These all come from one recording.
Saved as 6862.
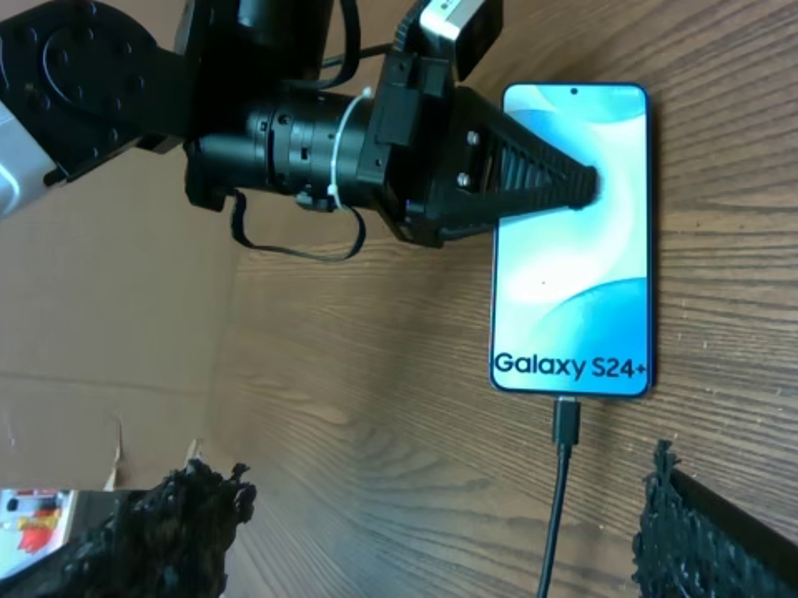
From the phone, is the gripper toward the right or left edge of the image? left
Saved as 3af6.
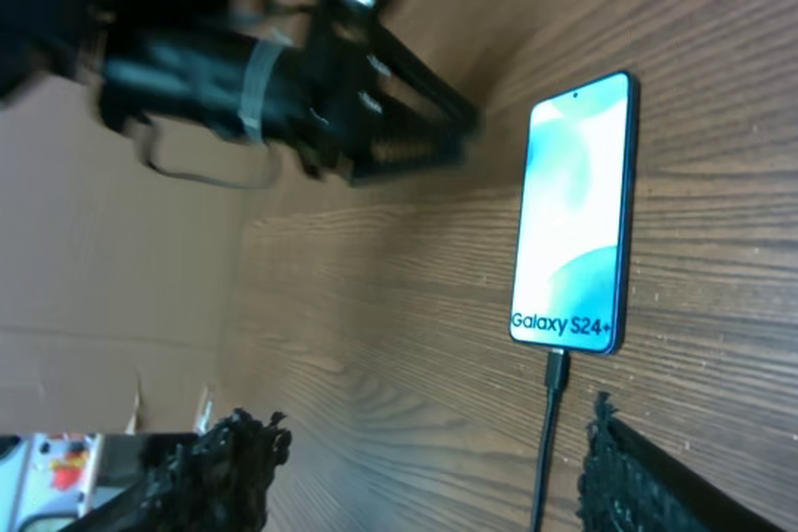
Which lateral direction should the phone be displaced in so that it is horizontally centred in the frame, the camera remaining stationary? left
